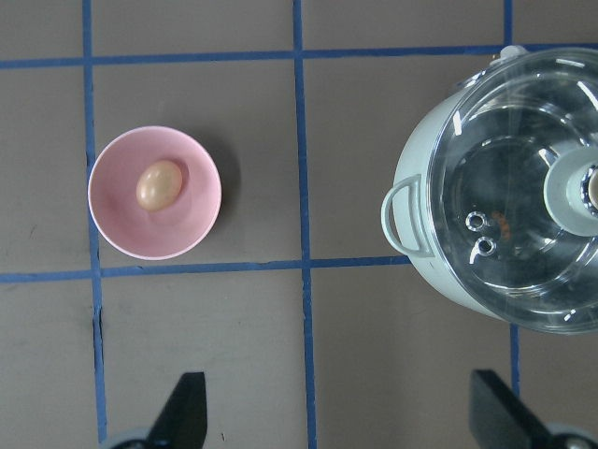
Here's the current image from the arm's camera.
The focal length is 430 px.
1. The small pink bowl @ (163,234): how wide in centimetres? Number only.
13.8
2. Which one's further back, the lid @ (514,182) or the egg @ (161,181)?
egg
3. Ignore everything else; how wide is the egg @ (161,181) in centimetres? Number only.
4.9
